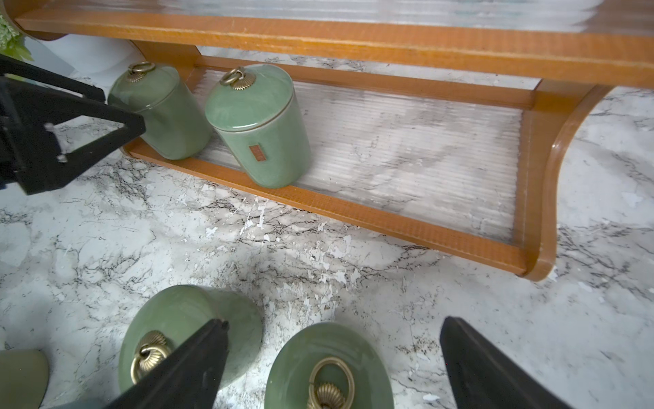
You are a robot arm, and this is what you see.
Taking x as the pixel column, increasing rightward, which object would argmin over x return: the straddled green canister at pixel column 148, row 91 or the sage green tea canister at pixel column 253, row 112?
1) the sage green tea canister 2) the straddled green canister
2)

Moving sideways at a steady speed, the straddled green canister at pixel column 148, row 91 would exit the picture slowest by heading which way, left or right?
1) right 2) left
1)

